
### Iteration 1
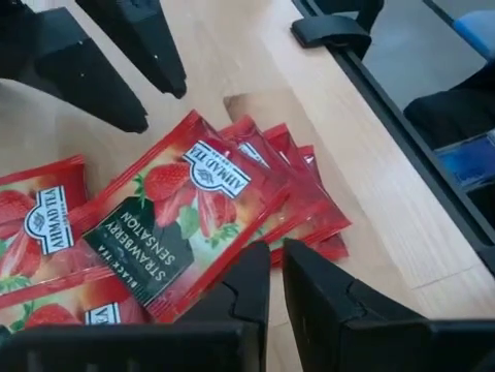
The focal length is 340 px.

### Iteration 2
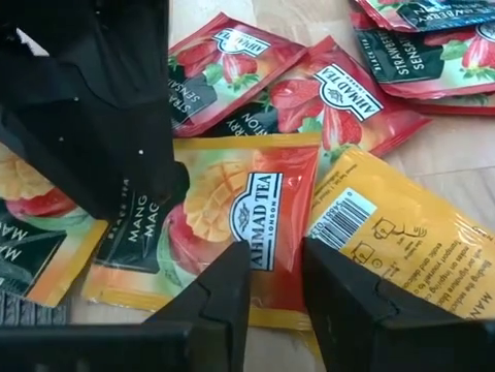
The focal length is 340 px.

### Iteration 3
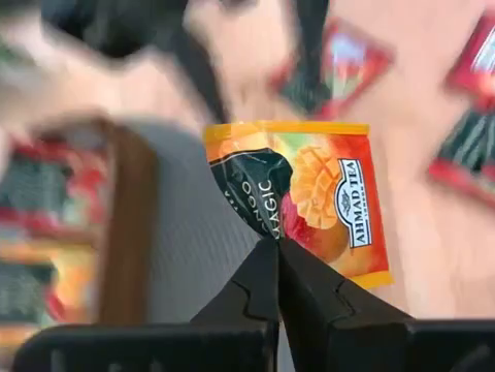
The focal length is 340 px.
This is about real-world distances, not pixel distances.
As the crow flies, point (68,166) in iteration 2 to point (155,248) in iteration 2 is 42 mm.
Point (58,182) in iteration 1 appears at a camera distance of 157 mm.
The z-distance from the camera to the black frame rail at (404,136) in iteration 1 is 209 mm.
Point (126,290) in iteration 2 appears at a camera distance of 120 mm.
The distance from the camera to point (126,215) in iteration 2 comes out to 130 mm.
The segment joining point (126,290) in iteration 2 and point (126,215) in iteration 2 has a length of 28 mm.
